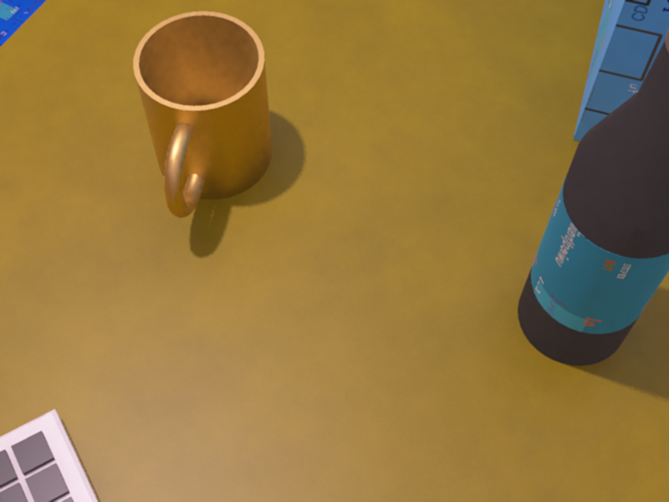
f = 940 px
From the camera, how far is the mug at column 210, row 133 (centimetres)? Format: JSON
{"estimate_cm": 50}
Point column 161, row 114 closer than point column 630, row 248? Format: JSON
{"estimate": false}
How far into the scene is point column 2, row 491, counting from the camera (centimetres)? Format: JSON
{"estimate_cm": 45}
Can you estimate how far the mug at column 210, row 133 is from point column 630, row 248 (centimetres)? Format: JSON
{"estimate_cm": 23}
